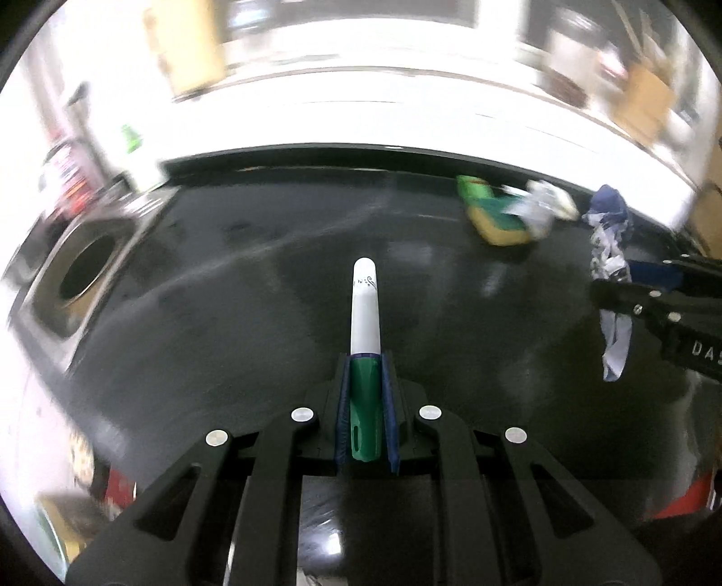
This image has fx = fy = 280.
<question>What's the range from the camera to point (297, 421)?</question>
<answer>Around 73 mm</answer>
<question>Camera distance of point (408, 187)?</question>
<answer>Around 384 mm</answer>
<question>From the camera's point of view, is point (158, 157) or point (433, 297) farther away?</question>
<answer>Point (158, 157)</answer>
<question>Let me know the depth of point (274, 354).</question>
<answer>Around 248 mm</answer>
<question>Given 940 mm, is point (268, 152) nearer the camera than that? Reply YES or NO.</question>
<answer>YES</answer>
<question>What's the distance to point (346, 482) from the camera position?</question>
<answer>Around 183 mm</answer>
